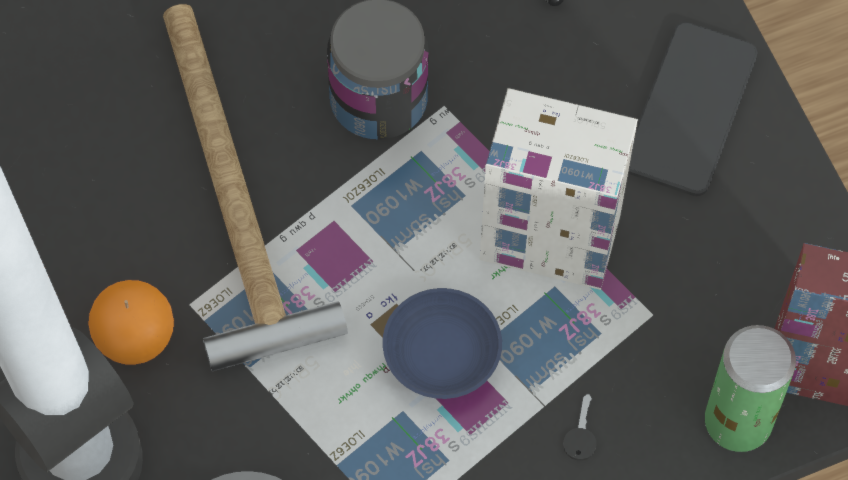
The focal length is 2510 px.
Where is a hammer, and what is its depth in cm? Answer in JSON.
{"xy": [240, 220], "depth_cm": 199.4}
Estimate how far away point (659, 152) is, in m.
2.042
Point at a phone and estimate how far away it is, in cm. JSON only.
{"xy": [691, 108], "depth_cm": 205.9}
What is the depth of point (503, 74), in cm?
208.0
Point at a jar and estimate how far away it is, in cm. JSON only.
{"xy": [378, 69], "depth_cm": 196.6}
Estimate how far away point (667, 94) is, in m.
2.064
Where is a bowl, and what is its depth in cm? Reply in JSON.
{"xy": [442, 343], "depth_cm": 197.4}
